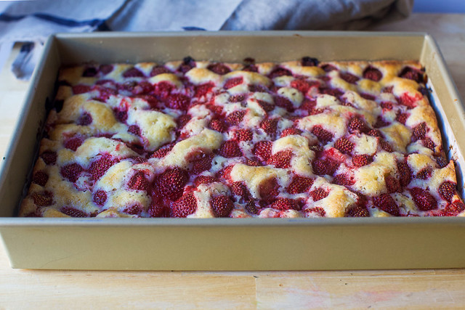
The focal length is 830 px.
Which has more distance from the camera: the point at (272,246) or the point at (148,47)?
point at (148,47)

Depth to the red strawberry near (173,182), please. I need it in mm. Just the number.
614

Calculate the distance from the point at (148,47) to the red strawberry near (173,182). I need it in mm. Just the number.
162

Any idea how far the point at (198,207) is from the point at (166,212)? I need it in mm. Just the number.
28

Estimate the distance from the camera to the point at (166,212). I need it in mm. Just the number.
607

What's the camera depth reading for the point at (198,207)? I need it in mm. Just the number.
594

